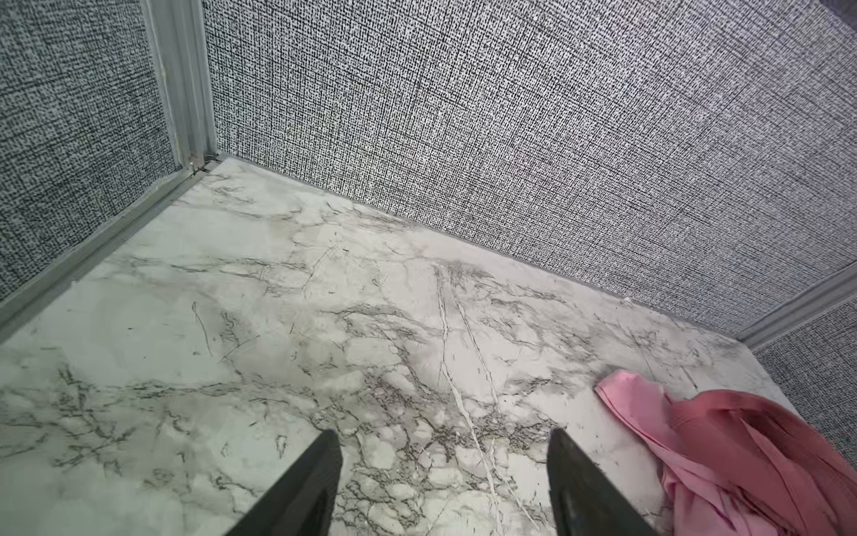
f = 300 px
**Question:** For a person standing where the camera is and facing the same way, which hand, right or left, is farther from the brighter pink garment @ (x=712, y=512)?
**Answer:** left

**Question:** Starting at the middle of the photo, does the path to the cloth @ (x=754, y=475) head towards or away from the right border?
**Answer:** towards

